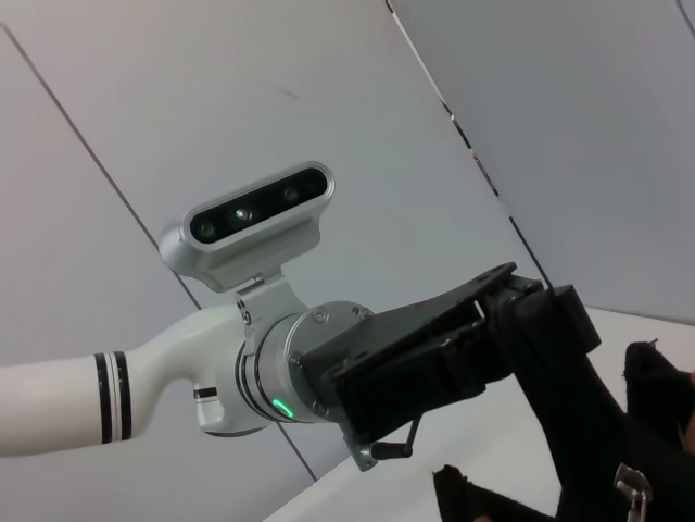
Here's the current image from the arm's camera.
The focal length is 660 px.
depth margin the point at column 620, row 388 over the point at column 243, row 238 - 37.0 cm
